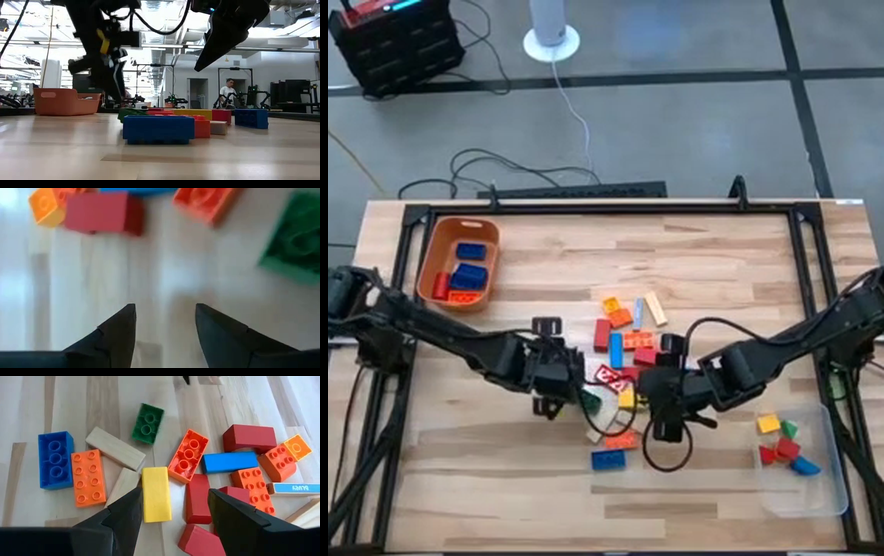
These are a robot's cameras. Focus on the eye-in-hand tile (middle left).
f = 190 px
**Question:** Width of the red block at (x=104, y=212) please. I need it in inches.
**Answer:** 1.2 in

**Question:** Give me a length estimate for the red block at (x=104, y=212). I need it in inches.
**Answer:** 2.6 in

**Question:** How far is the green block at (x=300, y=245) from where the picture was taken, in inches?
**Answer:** 4.2 in

